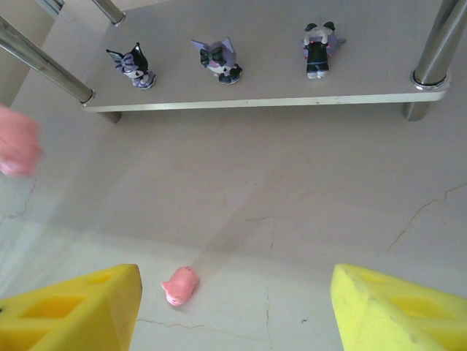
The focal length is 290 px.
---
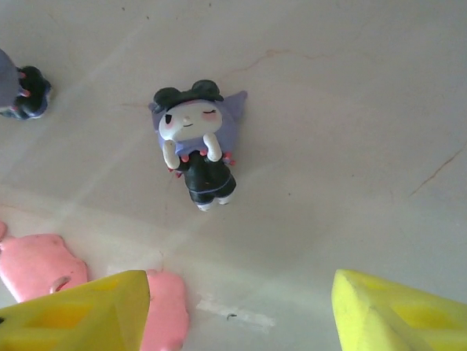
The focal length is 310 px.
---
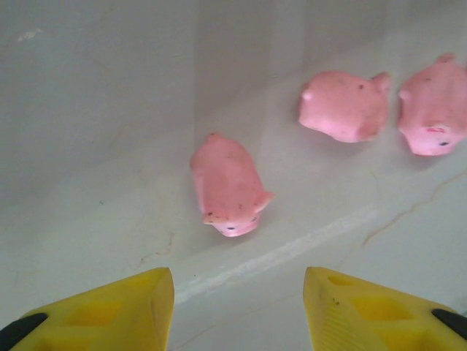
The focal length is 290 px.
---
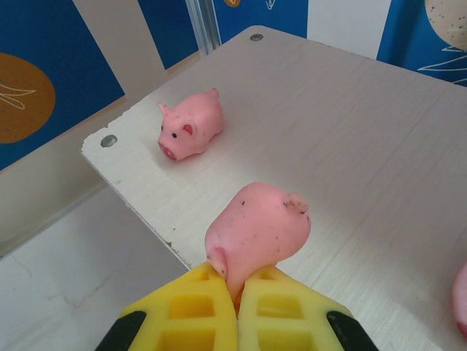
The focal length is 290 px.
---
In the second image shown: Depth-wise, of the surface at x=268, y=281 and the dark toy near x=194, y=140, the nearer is the dark toy near x=194, y=140.
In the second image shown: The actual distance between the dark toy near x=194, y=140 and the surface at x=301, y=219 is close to 7 centimeters.
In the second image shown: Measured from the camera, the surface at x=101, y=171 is 17 centimeters away.
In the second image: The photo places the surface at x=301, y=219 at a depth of 16 centimeters.
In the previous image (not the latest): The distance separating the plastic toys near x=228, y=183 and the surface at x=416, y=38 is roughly 14 centimeters.
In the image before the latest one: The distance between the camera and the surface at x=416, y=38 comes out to 16 centimeters.
